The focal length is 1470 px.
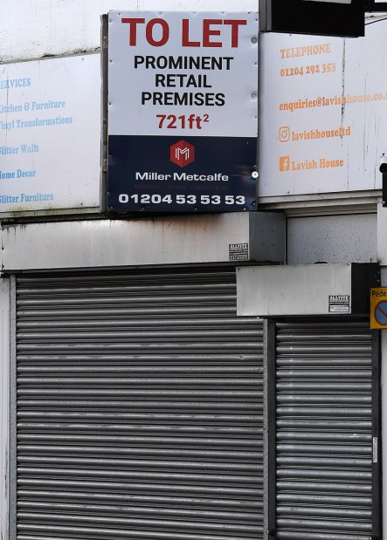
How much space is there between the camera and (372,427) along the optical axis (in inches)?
442

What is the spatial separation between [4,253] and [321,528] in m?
3.89

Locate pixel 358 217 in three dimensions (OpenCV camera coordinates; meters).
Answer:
(1.31, -0.41, 11.66)

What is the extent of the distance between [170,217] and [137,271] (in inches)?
26.4

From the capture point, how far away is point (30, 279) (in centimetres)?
1332

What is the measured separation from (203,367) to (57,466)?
5.87ft

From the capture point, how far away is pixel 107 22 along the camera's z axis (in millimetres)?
12090

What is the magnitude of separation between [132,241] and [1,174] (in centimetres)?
171

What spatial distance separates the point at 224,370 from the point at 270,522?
132 centimetres

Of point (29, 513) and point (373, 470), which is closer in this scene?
point (373, 470)

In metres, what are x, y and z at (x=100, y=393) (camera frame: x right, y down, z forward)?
(-0.81, 1.08, 12.83)

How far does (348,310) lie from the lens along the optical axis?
36.3ft

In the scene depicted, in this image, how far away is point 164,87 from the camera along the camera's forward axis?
39.3 ft

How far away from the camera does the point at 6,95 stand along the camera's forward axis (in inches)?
531

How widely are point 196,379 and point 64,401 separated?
56.4 inches

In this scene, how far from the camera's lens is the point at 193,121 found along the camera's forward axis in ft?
39.3

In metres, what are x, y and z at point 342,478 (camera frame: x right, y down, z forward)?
(1.15, 1.62, 11.37)

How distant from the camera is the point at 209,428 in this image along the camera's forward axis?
1215 cm

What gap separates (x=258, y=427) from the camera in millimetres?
11907

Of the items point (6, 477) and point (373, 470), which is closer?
point (373, 470)
